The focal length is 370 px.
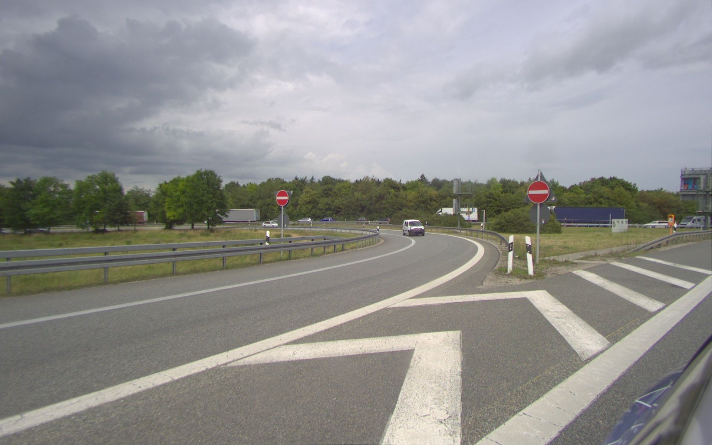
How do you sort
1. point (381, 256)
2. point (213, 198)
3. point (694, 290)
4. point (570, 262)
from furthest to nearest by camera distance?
point (213, 198) → point (381, 256) → point (570, 262) → point (694, 290)

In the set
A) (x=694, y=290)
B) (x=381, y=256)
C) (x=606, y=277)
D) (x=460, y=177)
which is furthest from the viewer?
(x=460, y=177)

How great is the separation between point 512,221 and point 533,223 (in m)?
2.50

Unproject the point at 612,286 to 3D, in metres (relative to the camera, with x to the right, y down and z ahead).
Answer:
(5.66, 1.43, 7.97)

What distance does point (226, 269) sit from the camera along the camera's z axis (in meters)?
12.4

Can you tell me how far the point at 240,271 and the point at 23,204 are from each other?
91039 millimetres

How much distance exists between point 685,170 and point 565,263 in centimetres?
8298

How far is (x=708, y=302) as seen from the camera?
6.55m

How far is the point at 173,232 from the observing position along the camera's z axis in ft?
246

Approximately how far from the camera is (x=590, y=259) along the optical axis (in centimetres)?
1388

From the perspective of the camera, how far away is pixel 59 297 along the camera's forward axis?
7.64m

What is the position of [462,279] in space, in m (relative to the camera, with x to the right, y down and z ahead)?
(2.77, 1.46, 9.17)

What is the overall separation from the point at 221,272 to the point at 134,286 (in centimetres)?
279

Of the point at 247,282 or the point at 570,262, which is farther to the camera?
the point at 570,262

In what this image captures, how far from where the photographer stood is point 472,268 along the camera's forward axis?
11.3 meters

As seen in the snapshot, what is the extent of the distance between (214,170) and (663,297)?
78.8 metres

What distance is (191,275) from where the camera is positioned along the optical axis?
11.0 meters

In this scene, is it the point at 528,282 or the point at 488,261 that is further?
the point at 488,261

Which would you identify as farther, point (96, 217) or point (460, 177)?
point (96, 217)

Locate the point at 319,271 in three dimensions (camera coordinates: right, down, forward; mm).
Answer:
(-988, 1591, 11416)

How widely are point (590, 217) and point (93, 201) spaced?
102511 mm

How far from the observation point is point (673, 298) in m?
6.86

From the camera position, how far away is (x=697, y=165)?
2791 inches
